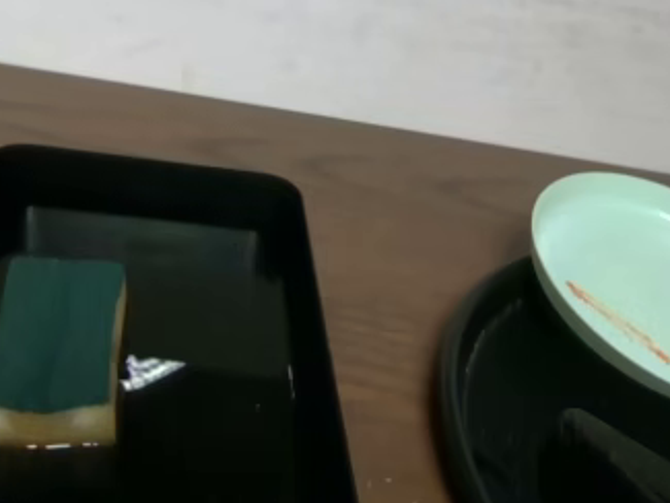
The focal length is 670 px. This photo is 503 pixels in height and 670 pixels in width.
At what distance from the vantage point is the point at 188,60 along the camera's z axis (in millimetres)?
578

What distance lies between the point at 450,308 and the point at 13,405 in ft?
0.84

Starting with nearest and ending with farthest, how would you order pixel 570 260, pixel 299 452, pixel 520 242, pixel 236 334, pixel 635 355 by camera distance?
pixel 299 452 < pixel 236 334 < pixel 635 355 < pixel 570 260 < pixel 520 242

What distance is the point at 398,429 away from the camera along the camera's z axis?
0.33 metres

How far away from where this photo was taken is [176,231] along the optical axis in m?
0.41

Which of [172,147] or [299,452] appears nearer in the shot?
[299,452]

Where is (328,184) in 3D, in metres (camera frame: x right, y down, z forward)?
(-0.006, -0.052, 0.514)

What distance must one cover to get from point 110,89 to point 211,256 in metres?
0.26

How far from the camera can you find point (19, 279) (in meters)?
0.30

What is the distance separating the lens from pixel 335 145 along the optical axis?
57.3cm

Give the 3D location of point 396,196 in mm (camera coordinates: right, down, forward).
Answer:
(46, -43, 523)

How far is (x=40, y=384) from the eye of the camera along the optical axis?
262 mm

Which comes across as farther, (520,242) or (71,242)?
(520,242)

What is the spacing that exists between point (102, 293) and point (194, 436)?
7.8 centimetres

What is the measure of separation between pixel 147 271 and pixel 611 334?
0.876 ft

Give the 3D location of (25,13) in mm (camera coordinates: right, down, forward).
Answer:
(-267, -205, 542)

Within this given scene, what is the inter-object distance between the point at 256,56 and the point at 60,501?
1.394ft

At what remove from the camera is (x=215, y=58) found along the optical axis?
0.58 metres

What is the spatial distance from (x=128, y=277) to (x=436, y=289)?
0.622 ft

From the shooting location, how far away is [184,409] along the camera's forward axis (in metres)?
0.30

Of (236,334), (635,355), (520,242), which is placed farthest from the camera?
(520,242)

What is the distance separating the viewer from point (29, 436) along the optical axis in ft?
0.86

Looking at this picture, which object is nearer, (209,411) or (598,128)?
(209,411)
